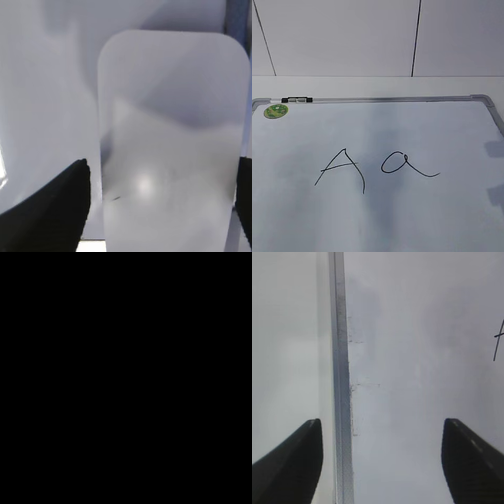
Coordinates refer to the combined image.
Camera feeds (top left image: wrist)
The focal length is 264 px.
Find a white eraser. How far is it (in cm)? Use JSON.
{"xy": [172, 124], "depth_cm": 11.1}
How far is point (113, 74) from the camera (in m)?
0.107
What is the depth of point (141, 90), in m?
0.108
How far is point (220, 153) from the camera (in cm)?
11.5
